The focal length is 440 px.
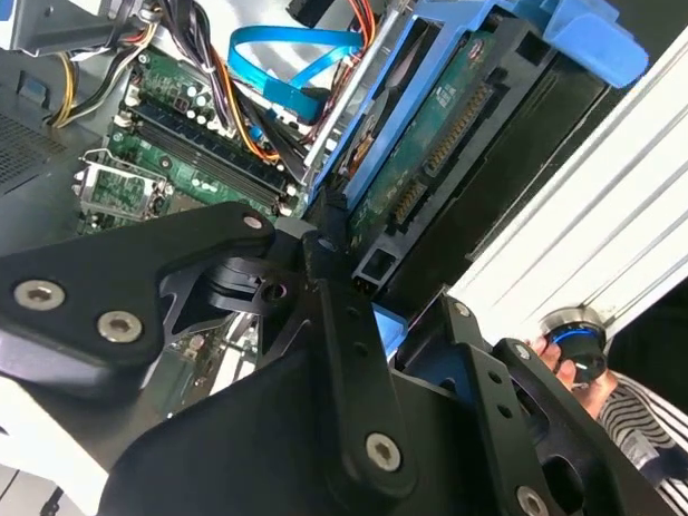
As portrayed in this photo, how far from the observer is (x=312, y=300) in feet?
0.308

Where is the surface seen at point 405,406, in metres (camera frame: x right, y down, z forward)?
(0.011, 0.027, 0.082)

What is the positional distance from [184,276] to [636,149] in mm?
417

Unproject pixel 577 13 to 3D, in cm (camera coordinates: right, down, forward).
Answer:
(4.6, -4.9, 8.8)

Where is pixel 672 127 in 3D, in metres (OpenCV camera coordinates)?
(0.274, -0.109, 0.368)

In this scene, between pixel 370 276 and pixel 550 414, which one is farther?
pixel 370 276

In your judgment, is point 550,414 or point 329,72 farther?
point 329,72

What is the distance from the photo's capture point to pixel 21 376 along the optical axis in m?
0.061

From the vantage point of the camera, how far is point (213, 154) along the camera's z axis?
0.348 m

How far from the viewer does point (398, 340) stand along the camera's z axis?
12.5 centimetres

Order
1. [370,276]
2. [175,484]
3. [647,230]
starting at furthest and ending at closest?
[647,230], [370,276], [175,484]

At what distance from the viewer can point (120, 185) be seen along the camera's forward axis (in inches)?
15.62

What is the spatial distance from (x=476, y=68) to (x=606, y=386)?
46.6 centimetres

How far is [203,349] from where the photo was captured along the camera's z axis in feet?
1.513

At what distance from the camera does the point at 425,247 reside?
4.66 inches

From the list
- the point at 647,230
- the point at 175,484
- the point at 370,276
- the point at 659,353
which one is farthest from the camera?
the point at 659,353

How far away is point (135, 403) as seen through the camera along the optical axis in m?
0.067

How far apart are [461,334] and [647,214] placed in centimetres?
39.4

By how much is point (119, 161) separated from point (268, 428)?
0.368 metres

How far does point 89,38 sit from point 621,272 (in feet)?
1.599

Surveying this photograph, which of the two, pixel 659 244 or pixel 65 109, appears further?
pixel 659 244

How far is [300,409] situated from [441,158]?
2.70 inches

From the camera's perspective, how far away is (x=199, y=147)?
1.170 feet
